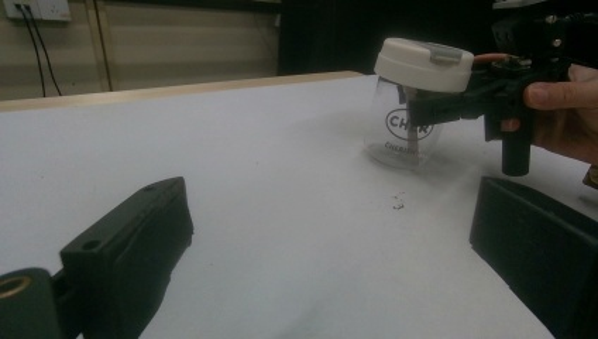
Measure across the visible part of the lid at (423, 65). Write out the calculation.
Actual span: about 7.8 cm
Opposite edges: (378, 57), (470, 74)
Span in pixels = sqrt((470 - 378)^2 + (74 - 57)^2) = 94 px
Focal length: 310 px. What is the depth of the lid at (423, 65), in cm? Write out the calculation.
Depth = focal length * actual span / span in pixels = 310 * 7.8 / 94 = 25.7 cm
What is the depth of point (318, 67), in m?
1.51
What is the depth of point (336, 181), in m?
0.28
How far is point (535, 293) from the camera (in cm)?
7.2
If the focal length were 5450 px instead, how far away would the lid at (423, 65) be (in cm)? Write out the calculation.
Depth = focal length * actual span / span in pixels = 5450 * 7.8 / 94 = 452.2 cm
